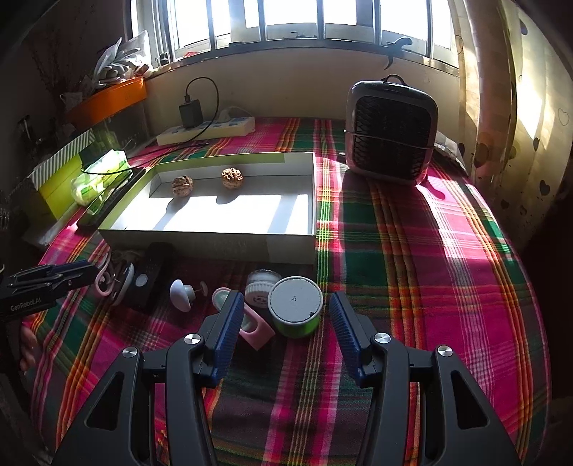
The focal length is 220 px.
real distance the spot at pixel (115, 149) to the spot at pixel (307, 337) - 0.646 m
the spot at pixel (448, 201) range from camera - 0.245 m
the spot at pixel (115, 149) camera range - 0.433 m
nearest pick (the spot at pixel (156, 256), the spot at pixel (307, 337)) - the spot at pixel (307, 337)
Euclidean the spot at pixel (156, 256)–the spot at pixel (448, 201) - 0.361 m
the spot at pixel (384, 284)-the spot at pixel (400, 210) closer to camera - the spot at pixel (384, 284)
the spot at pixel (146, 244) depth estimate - 0.188 m
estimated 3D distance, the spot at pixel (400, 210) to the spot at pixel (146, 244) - 0.281 m
